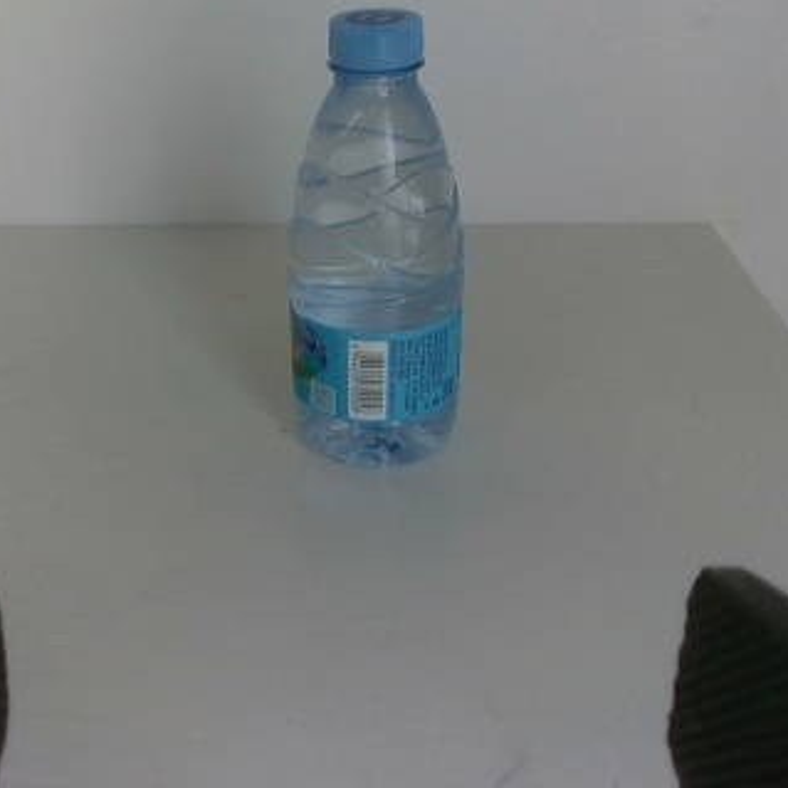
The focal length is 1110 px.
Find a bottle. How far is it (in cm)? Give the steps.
Position in the image: (376, 228)
Edge pixels: (376, 11), (376, 465)
Span in pixels = 465 - 11 = 454 px
Physical span ~ 15.9 cm
Distance = focal length * physical span / span in pixels = 1110 * 15.9 / 454 = 38.9 cm
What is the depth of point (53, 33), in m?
0.587
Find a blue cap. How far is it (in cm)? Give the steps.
Position in the image: (376, 35)
Edge pixels: (329, 40), (421, 40)
Span in pixels = 421 - 329 = 92 px
Physical span ~ 2.9 cm
Distance = focal length * physical span / span in pixels = 1110 * 2.9 / 92 = 35.0 cm
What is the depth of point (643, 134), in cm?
59.2
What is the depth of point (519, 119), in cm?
59.3
